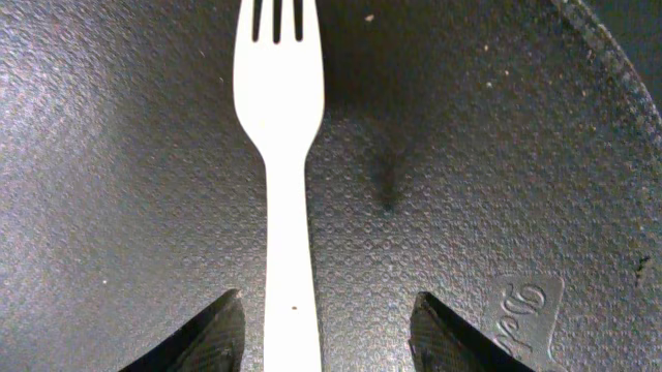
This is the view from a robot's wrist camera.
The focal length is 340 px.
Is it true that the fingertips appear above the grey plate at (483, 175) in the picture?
no
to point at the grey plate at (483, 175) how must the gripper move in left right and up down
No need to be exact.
right: 0.05 meters / up: 0.03 meters
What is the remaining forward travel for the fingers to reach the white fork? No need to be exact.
0.03 meters
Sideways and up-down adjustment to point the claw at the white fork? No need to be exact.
left: 0.01 meters / up: 0.06 meters
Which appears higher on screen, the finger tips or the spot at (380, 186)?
the spot at (380, 186)
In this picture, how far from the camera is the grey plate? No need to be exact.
0.11 meters
